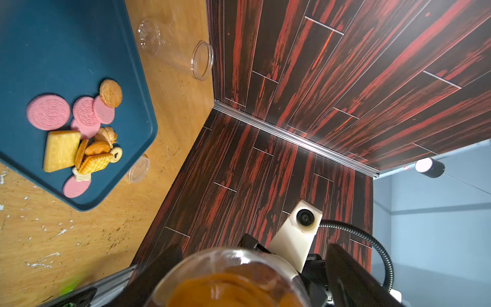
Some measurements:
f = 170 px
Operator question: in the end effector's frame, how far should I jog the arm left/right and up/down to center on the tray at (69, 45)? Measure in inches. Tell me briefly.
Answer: You'd move 8.9 inches left and 4.2 inches up.
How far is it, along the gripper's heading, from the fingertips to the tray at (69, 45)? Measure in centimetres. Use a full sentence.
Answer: In the gripper's forward direction, the gap from the tips to the tray at (69, 45) measures 18.5 centimetres.
